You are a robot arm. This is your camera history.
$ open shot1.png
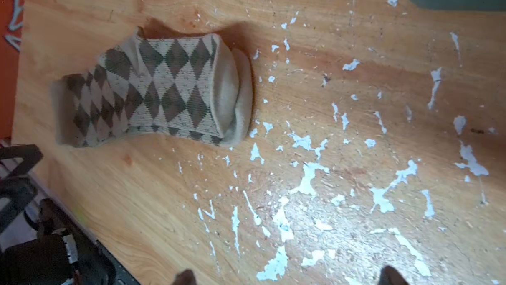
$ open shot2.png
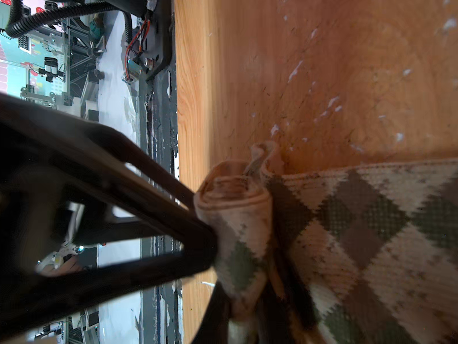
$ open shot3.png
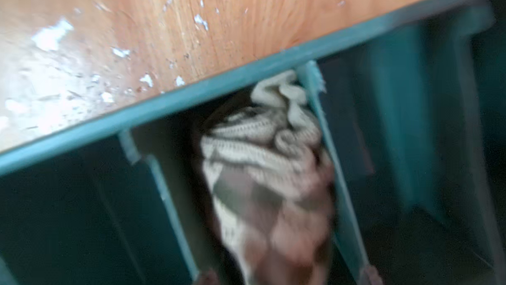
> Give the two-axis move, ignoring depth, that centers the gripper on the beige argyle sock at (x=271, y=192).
Left: 0.6 centimetres / up: 1.7 centimetres
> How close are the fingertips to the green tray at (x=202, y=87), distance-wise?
About 6.6 centimetres
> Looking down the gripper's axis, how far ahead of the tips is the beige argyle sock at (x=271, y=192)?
About 2.4 centimetres
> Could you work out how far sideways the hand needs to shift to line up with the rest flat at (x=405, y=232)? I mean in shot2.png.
Right: 5.7 centimetres
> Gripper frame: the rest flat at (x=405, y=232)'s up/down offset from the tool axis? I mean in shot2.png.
Up: 3.8 centimetres
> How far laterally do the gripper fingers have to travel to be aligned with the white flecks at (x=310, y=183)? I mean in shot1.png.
Right: 1.7 centimetres
